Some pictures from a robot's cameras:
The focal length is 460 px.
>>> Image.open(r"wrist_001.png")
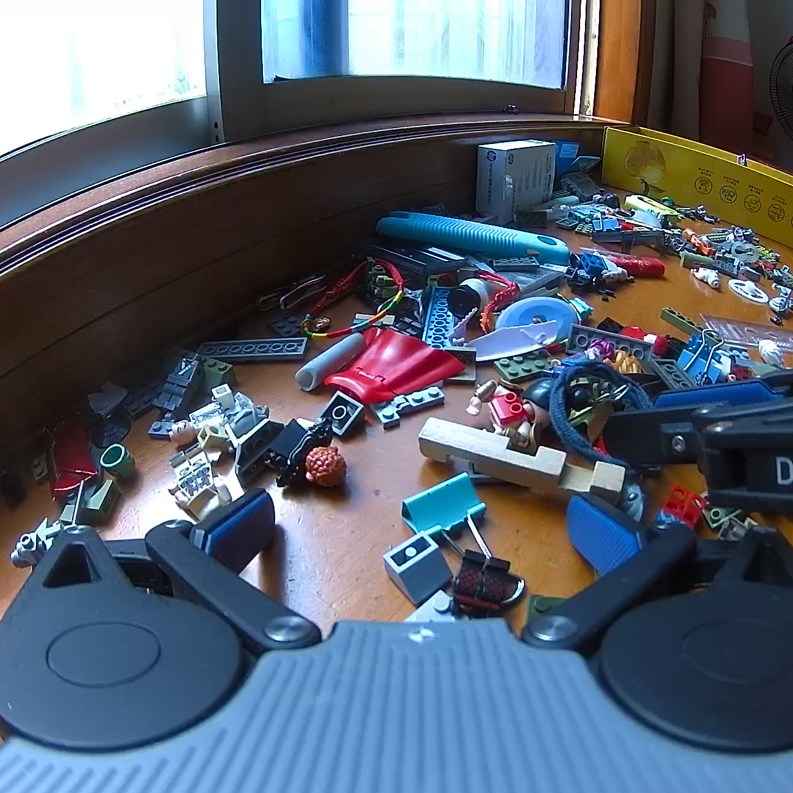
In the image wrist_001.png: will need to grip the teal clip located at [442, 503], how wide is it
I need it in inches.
0.7 in.
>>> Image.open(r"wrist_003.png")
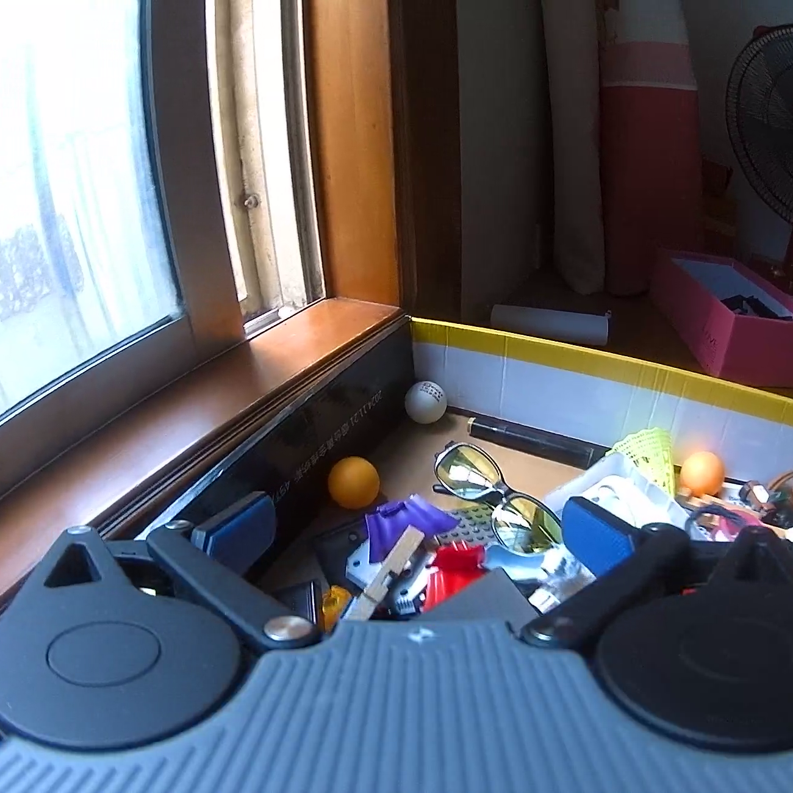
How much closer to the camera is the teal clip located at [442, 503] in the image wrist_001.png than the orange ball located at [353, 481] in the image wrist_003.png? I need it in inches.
7.1 in.
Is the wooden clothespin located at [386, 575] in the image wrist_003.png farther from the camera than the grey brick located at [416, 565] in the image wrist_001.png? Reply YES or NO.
YES.
